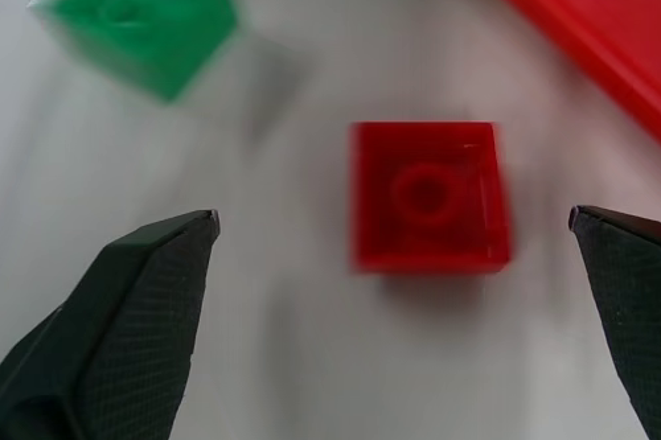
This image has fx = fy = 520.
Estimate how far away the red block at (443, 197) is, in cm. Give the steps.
Physical span ≈ 3.3 cm
Endpoints: (353, 197), (504, 197)
Span in pixels = 504 - 353 = 151 px
Depth = focal length · physical span / span in pixels = 520 · 3.3 / 151 = 11.4 cm
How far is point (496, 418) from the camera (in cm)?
10.6
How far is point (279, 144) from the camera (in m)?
0.13
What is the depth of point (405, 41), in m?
0.14
